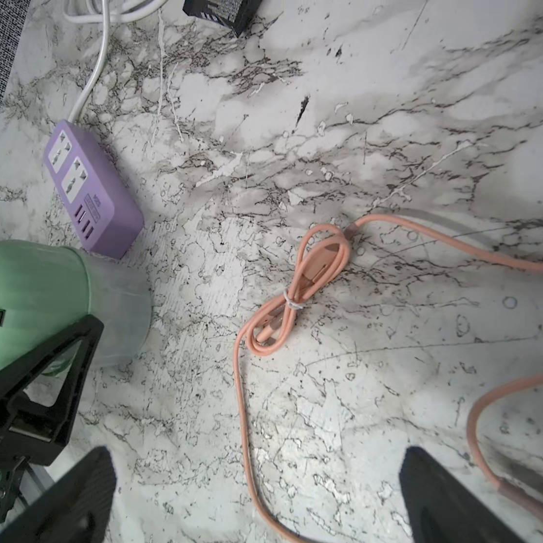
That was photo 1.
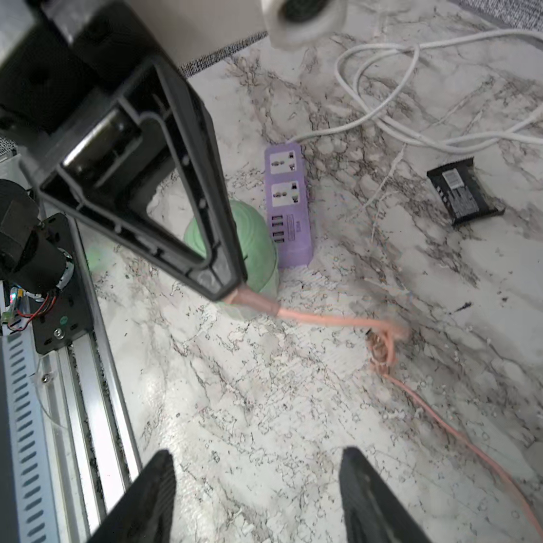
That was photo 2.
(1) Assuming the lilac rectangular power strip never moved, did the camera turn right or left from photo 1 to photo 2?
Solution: left
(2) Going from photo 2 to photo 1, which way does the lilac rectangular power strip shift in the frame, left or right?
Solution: left
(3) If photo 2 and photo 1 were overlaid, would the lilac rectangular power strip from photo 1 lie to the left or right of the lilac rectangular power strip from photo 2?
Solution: left
